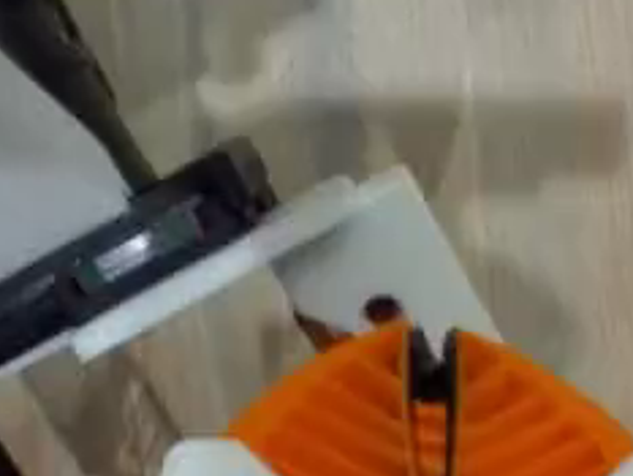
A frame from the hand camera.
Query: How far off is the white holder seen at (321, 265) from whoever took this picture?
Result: 23.6 cm.
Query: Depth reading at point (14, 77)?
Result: 19.9 cm.
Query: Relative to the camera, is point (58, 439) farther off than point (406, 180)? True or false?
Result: True.
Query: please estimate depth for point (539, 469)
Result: 16.0 cm.
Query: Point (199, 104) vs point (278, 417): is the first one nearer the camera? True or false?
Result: False.
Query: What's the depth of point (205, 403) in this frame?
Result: 42.9 cm.
